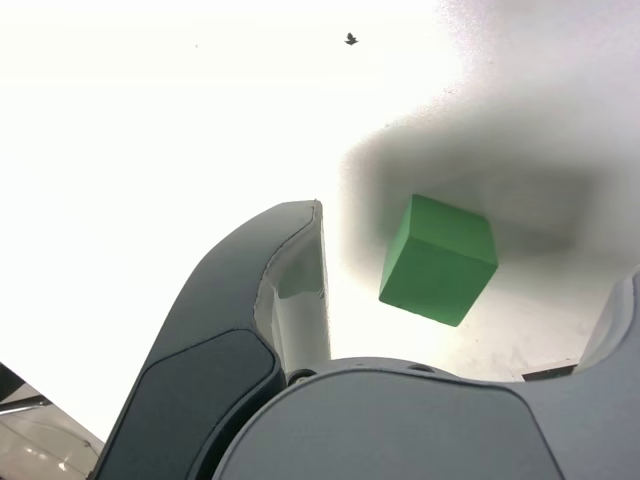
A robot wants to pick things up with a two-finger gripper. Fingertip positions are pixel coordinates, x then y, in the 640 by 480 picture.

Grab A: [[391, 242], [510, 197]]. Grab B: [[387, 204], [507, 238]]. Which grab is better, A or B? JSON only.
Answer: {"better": "B", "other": "finger_hits_object"}

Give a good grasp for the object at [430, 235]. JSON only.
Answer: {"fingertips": [[352, 259], [516, 265]]}

